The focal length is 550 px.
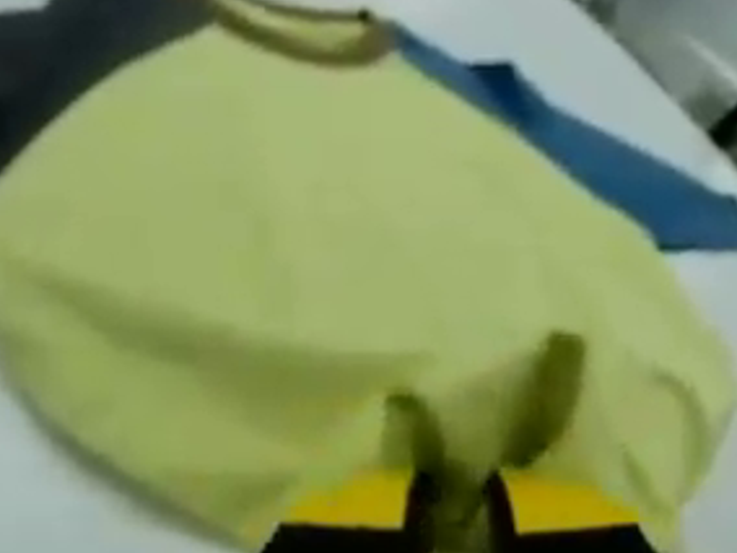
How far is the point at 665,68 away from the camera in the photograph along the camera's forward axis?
13.032 feet

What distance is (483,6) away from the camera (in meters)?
0.485

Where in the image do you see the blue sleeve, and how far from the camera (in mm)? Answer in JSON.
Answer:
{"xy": [600, 162], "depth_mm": 360}

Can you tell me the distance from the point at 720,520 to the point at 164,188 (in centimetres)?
25.3

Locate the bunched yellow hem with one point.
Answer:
(483,408)

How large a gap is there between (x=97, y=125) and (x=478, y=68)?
262mm

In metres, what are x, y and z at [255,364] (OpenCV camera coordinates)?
(-0.030, 0.023, 0.143)

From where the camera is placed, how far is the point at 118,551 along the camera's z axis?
103mm

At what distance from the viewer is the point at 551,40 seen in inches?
20.68

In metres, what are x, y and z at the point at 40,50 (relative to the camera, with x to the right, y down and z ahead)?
(-0.131, -0.083, 0.174)

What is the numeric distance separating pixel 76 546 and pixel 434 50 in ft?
1.088

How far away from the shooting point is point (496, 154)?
0.925ft

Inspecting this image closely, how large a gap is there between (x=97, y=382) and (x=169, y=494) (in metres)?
0.031

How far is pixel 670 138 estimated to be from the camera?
0.518 m

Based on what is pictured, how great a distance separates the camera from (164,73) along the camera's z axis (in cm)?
19.9

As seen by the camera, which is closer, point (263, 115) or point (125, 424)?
point (125, 424)

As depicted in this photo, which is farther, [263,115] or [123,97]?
[263,115]

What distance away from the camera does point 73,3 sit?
7.59 inches

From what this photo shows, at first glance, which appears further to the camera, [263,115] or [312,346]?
[263,115]
